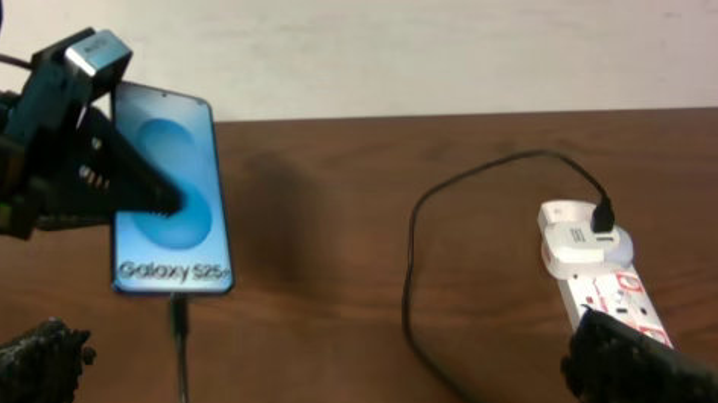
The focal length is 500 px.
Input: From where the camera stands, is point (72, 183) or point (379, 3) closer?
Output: point (72, 183)
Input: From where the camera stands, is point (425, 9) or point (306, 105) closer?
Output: point (425, 9)
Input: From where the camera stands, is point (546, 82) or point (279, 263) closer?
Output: point (279, 263)
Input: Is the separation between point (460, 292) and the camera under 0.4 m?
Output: nope
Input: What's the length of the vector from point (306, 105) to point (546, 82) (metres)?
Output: 0.319 m
